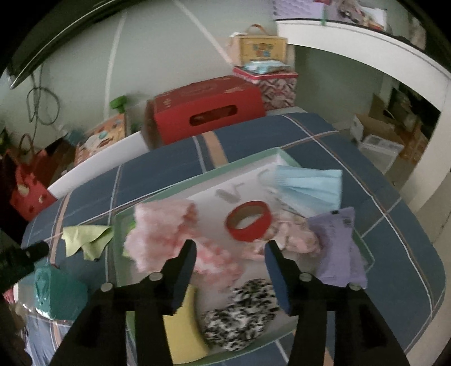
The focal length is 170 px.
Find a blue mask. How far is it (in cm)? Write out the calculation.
Position in the image: (307, 186)
Endpoints: (298, 213), (301, 167)
Apparent span = √((301 − 298)² + (213 − 167)²) = 46 px
Actual span ≈ 5.9 cm
Depth = focal length × actual span / apparent span = 170 × 5.9 / 46 = 21.8 cm
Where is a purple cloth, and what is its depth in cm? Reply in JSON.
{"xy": [338, 248], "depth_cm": 14.5}
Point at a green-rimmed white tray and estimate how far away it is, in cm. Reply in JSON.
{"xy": [214, 172], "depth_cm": 26.1}
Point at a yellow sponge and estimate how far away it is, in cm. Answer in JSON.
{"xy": [183, 335], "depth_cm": 12.9}
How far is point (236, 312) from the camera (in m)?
0.133
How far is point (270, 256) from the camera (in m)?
0.100
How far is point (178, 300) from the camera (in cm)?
7.0
